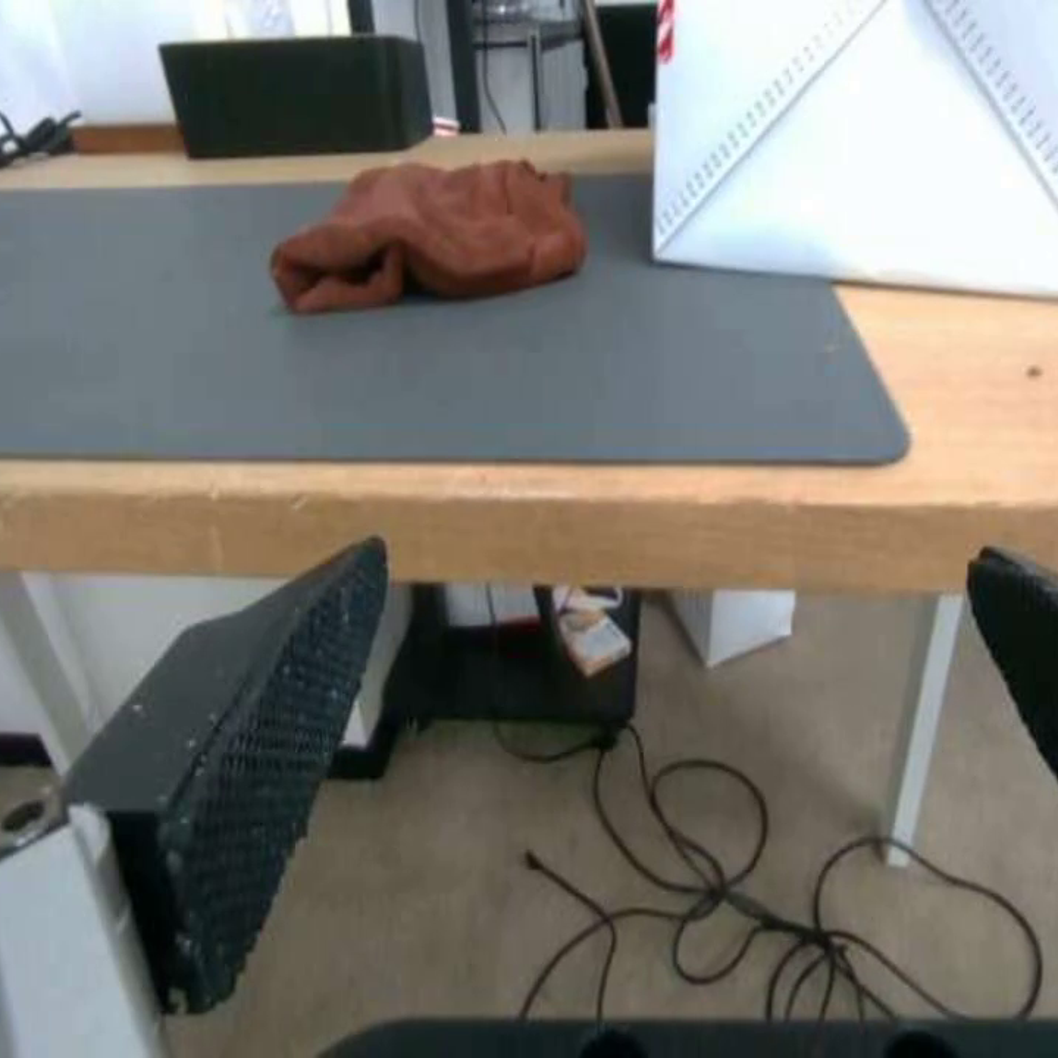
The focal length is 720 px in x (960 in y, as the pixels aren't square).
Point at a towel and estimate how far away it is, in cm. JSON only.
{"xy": [431, 232], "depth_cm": 30.4}
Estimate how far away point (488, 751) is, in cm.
122.2
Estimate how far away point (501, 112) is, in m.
1.739
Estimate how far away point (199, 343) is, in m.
0.285
